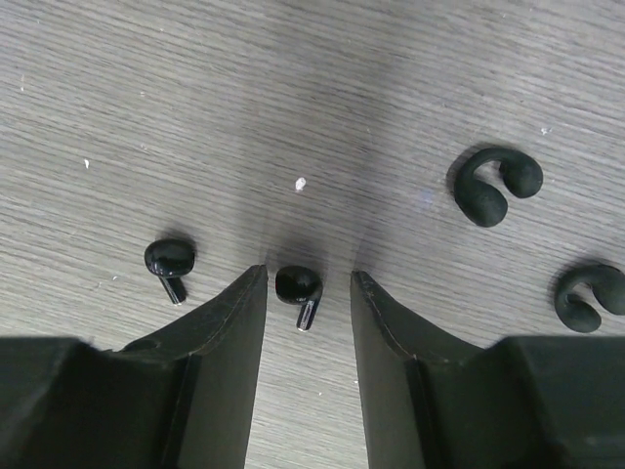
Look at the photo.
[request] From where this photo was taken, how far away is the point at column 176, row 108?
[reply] 12.9 centimeters.
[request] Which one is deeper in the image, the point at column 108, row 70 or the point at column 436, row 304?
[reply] The point at column 436, row 304.
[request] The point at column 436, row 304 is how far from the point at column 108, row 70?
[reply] 14.6 centimeters.
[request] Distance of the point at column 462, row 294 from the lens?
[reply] 15.0 centimeters.
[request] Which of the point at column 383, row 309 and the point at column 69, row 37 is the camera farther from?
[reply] The point at column 69, row 37.
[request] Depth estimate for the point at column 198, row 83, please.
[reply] 12.5 centimeters.
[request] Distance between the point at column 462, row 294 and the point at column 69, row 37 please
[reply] 16.5 centimeters.
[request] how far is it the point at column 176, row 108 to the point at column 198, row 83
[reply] 1.2 centimeters.
